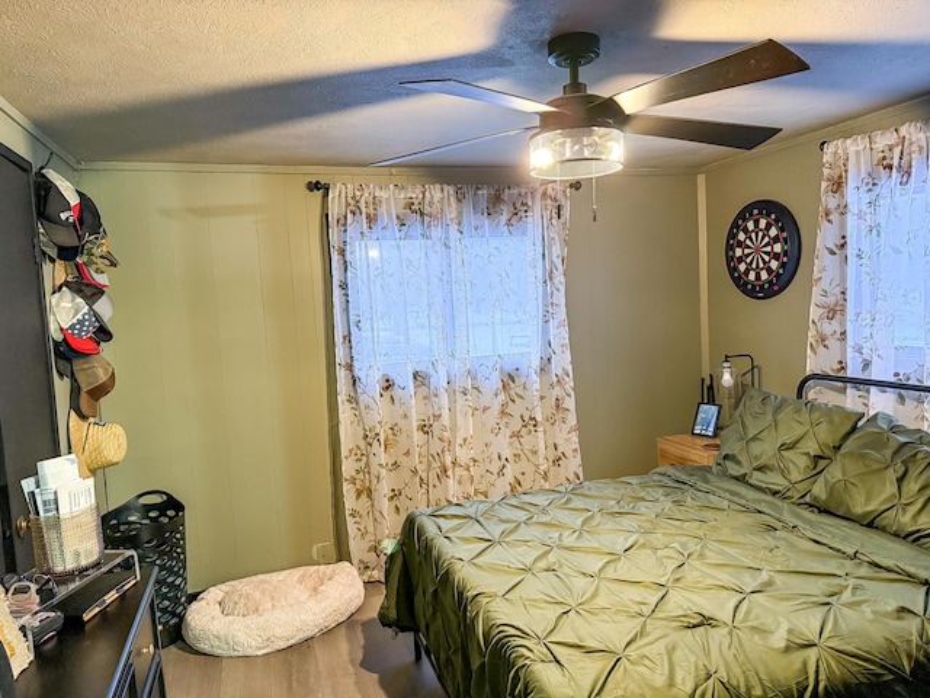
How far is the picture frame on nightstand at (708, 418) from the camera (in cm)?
390.0
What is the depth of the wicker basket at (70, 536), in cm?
177.5
